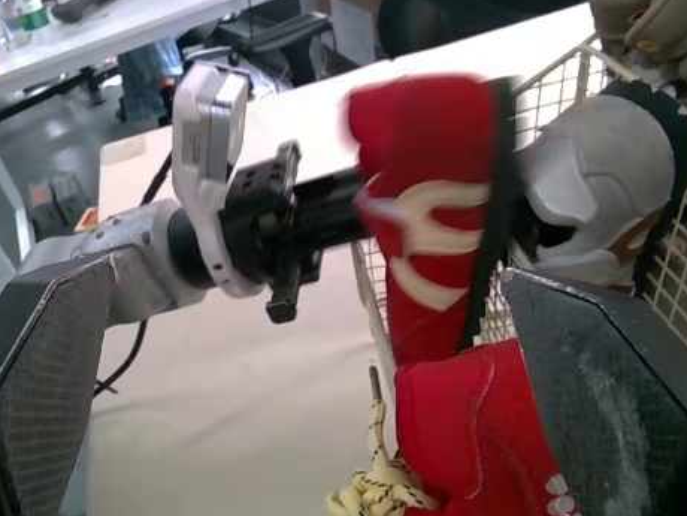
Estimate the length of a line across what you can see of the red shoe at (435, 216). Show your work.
Real size: about 5.5 cm
Edge pixels: (366, 226), (510, 207)
Size in the image = sqrt((510 - 366)^2 + (226 - 207)^2) = 145 px
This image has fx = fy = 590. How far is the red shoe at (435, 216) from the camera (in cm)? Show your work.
Depth = focal length * real size / size in the image = 590 * 5.5 / 145 = 22.4 cm
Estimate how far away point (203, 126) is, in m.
0.26
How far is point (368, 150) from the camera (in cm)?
22.2
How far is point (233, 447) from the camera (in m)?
0.38
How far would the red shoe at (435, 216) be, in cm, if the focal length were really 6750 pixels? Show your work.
Depth = focal length * real size / size in the image = 6750 * 5.5 / 145 = 256.0 cm
